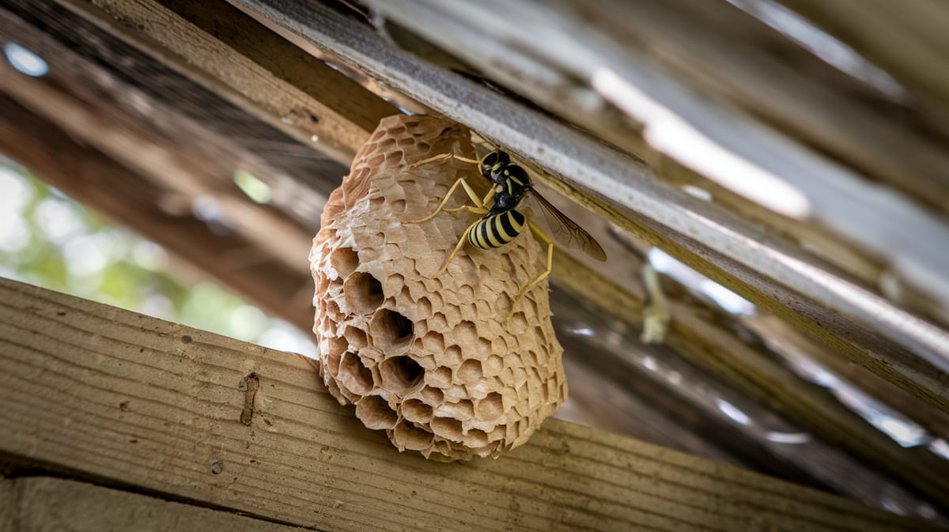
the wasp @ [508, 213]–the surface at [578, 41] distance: 50 mm
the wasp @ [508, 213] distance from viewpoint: 158 mm
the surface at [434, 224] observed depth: 157 mm
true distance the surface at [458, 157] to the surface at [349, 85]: 26 mm
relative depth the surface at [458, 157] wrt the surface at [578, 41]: 56 mm
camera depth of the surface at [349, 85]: 180 mm
